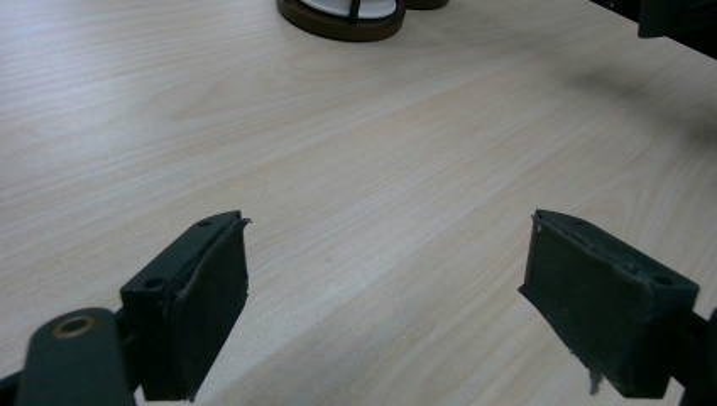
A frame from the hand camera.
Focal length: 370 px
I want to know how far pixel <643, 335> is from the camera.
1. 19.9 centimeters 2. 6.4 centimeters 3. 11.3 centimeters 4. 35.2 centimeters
2. 6.4 centimeters
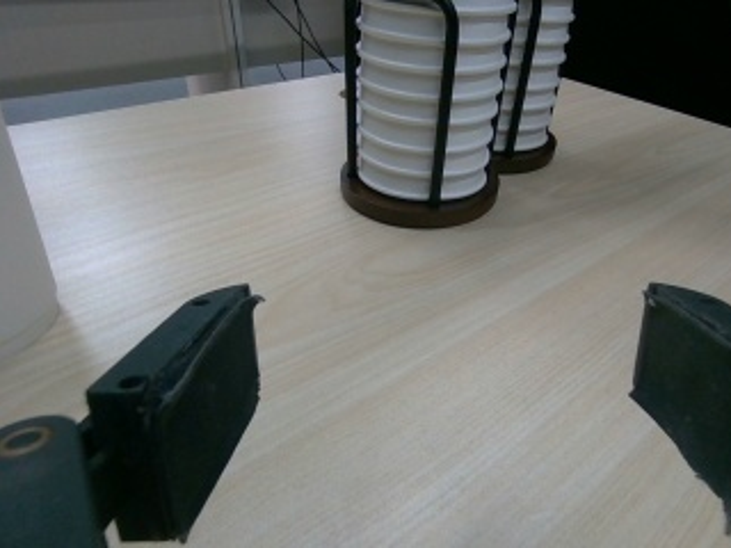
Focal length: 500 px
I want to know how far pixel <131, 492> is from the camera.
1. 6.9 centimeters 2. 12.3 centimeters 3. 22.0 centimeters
1. 6.9 centimeters
